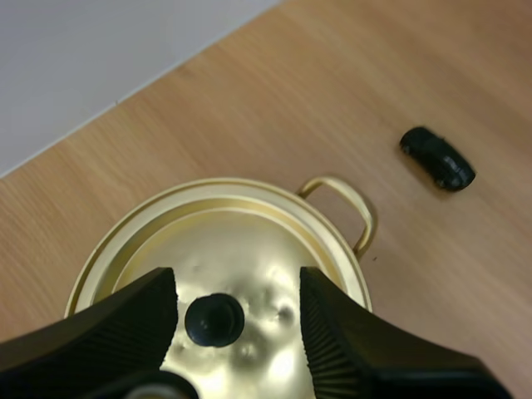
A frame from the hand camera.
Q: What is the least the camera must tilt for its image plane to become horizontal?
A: 20°
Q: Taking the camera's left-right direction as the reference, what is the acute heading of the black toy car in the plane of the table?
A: 54°
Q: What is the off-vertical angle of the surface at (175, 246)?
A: 84°
